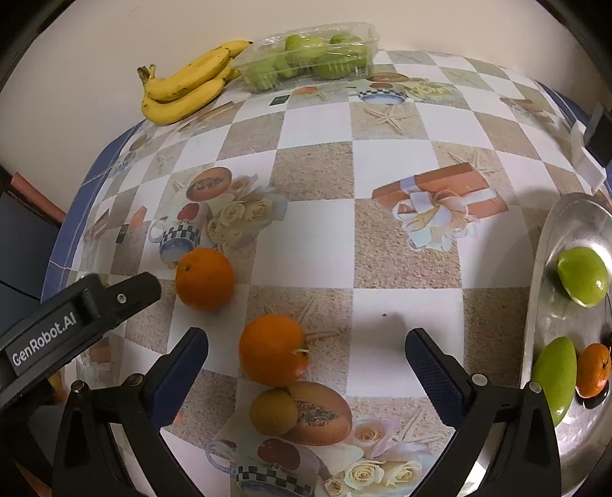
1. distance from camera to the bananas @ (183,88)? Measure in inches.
around 9.7 inches
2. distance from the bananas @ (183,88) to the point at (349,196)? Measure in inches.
around 12.7 inches
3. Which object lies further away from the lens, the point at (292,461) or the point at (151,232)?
the point at (151,232)
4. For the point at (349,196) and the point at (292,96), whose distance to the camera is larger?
the point at (292,96)
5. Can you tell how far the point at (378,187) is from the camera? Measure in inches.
around 5.9 inches
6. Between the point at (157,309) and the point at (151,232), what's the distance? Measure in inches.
around 3.3 inches
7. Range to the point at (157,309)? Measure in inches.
around 6.5 inches
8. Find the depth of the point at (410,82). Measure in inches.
around 7.5 inches
